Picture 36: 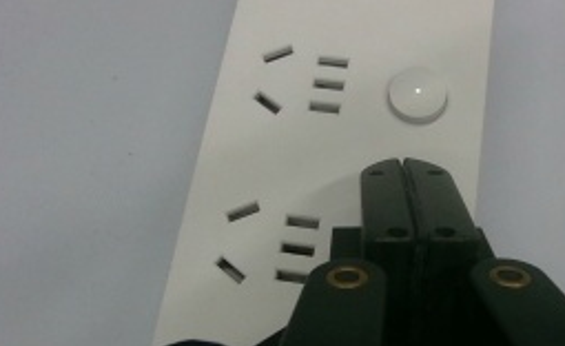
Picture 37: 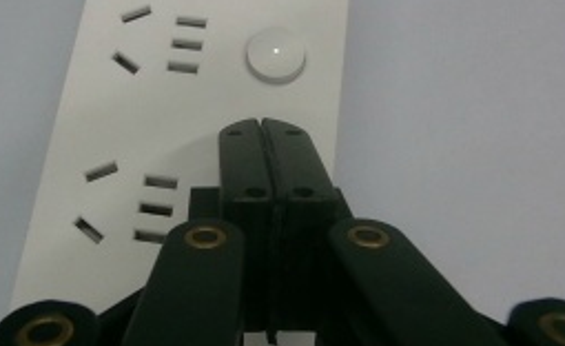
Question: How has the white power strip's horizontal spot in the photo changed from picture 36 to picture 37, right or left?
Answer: Left.

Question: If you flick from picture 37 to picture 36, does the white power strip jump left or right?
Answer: Right.

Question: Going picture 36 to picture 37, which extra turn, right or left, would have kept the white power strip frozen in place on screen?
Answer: Left.

